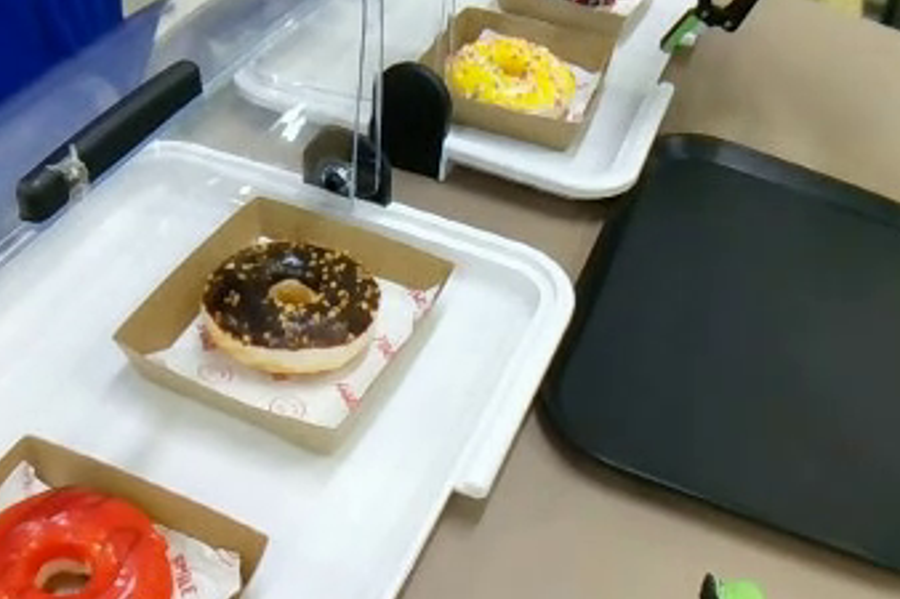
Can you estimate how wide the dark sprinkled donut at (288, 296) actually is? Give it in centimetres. roughly 9.2 centimetres
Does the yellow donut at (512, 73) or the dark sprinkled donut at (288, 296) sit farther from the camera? the yellow donut
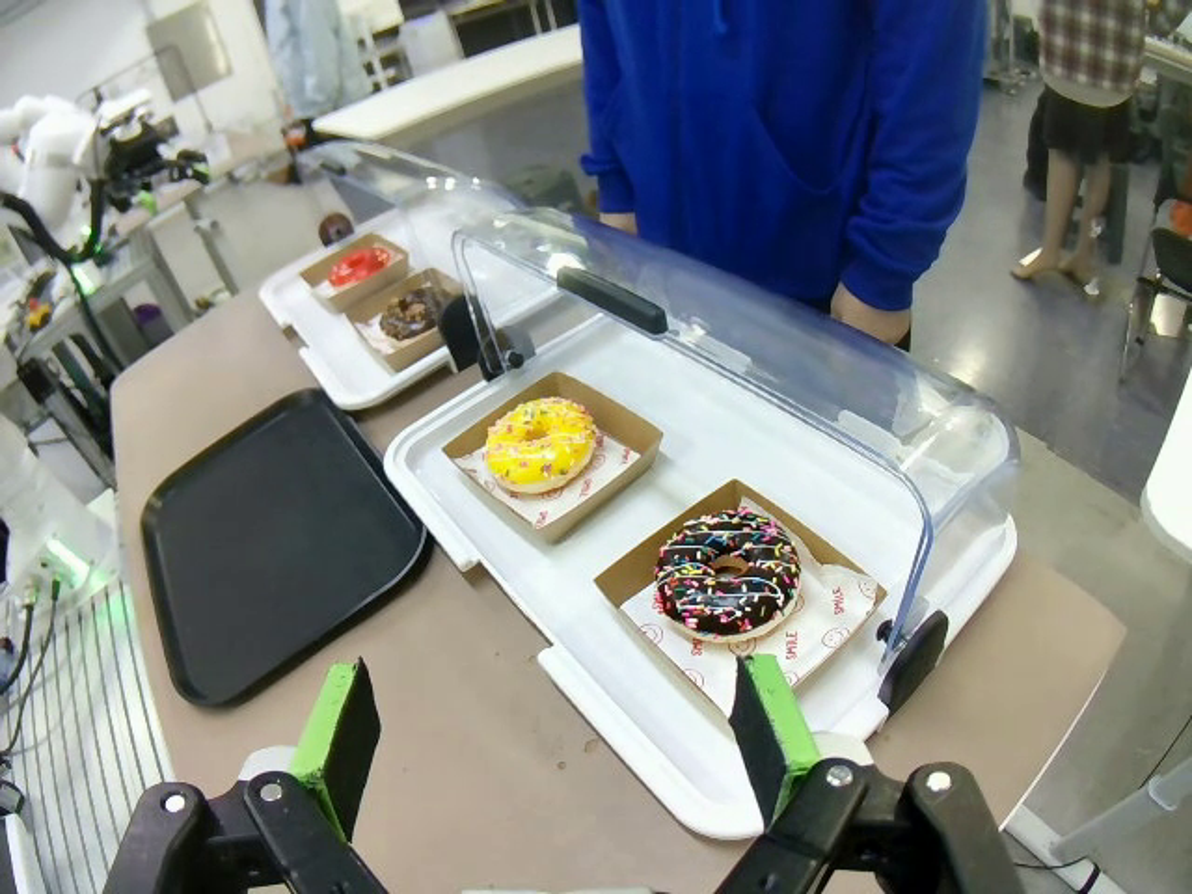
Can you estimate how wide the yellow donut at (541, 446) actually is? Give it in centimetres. roughly 9.2 centimetres
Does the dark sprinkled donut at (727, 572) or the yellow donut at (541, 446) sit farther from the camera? the yellow donut
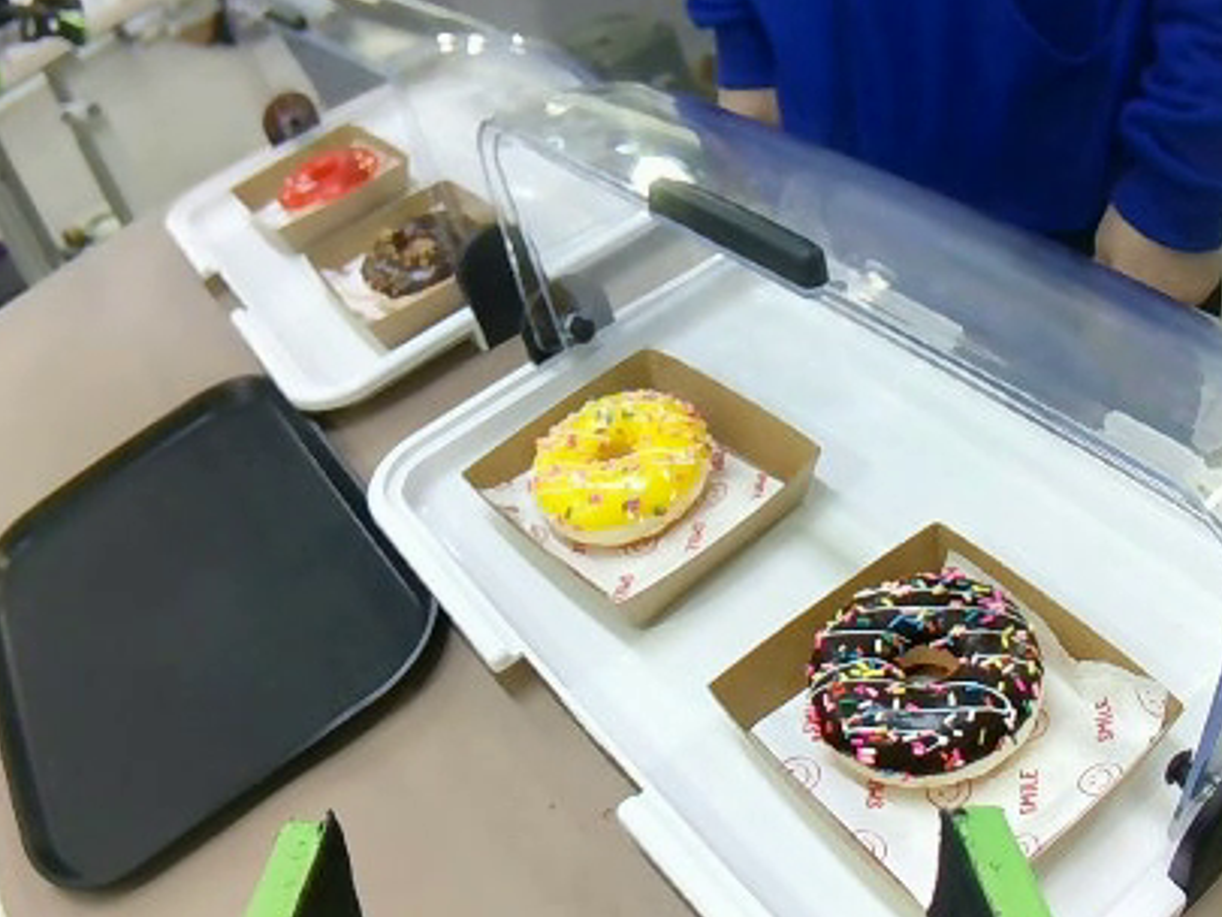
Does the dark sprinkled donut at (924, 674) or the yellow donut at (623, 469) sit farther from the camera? the yellow donut
